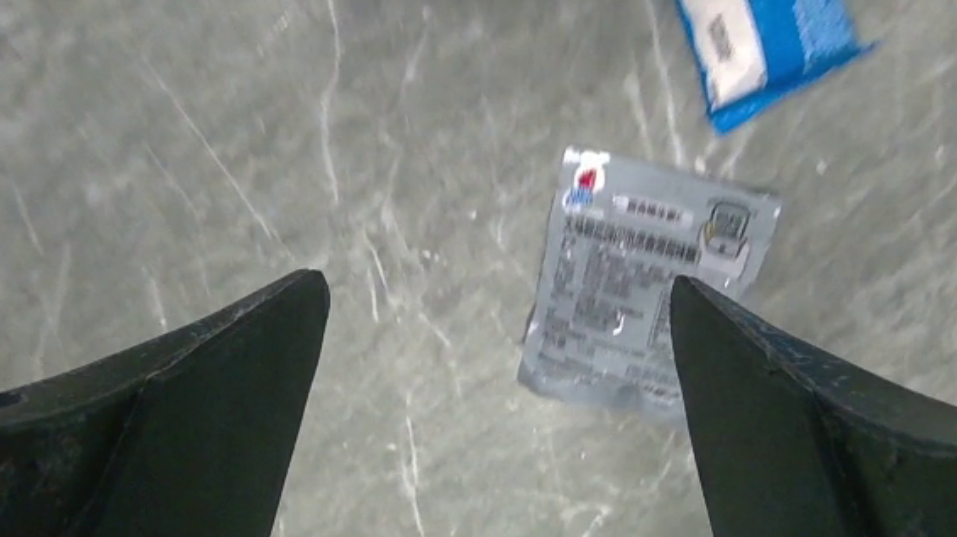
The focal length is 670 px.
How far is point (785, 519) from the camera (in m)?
0.090
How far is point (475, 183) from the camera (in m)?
0.277
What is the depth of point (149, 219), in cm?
28.8
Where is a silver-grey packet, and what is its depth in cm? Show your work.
Location: (632, 224)
Edge pixels: (619, 406), (674, 170)
Size in pixels = √((674 - 619)² + (406 - 170)²) = 242 px
Physical size ≈ 10.8 cm
Distance = focal length · physical size / size in pixels = 670 · 10.8 / 242 = 29.9 cm
